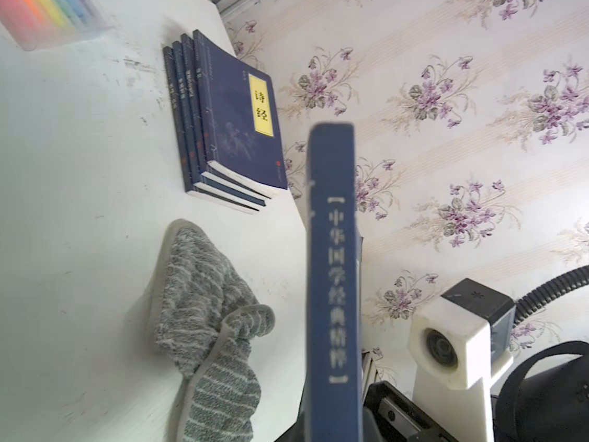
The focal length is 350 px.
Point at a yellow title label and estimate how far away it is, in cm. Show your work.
Pixel: (260, 93)
Endpoints: (257, 78), (264, 134)
Size in the image = √((264 - 257)² + (134 - 78)²) = 56 px
Real size ≈ 8.6 cm
Depth = focal length × real size / size in the image = 350 × 8.6 / 56 = 53.8 cm
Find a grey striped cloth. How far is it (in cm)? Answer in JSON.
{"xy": [208, 316], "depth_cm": 34.7}
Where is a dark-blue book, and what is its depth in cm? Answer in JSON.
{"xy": [208, 187], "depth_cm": 41.3}
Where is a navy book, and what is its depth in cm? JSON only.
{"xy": [333, 387], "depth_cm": 6.5}
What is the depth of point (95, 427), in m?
0.238
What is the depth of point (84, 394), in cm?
23.8
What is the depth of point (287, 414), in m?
0.440
